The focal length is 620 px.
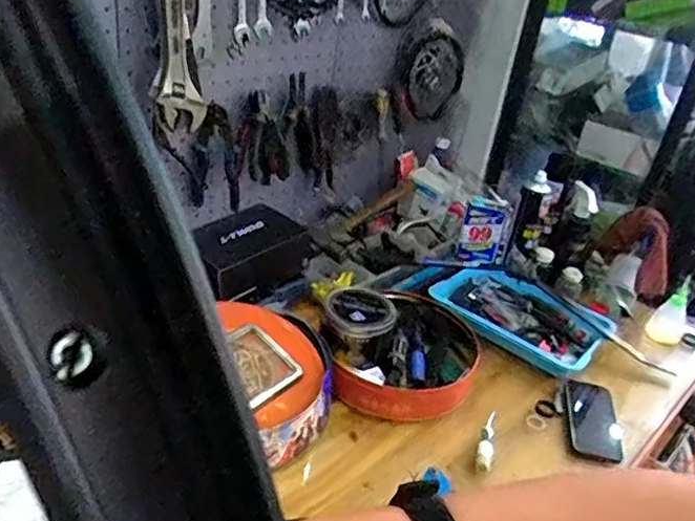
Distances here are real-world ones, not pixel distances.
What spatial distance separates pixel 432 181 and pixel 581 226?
0.342 metres

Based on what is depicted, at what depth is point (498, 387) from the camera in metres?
1.053

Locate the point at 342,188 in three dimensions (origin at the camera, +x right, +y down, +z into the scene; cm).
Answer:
(-1.0, -15.6, 134.0)

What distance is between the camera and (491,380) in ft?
3.491

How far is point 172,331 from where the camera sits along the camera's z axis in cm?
94.2

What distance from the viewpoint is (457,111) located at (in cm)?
146.4

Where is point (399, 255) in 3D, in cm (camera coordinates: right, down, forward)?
(11.3, -1.1, 134.7)

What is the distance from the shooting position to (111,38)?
865 millimetres

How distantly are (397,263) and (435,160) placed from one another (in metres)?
0.282

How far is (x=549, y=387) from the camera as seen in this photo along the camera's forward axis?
1.119 meters

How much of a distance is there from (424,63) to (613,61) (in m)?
0.400

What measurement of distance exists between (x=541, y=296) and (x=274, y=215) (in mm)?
546

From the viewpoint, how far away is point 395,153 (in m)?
1.399

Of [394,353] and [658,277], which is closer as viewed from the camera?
[394,353]

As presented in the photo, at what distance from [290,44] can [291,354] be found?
0.525 metres

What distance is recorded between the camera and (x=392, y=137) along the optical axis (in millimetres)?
1365

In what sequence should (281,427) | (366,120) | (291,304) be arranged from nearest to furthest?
1. (281,427)
2. (291,304)
3. (366,120)

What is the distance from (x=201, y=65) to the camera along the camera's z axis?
38.17 inches

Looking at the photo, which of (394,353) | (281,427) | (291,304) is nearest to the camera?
(281,427)

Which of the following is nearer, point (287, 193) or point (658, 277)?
point (287, 193)

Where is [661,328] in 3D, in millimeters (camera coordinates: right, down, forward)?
(691, 150, 1370)

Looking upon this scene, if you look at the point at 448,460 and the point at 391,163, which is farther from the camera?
the point at 391,163

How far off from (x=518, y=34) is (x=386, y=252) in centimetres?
54.8
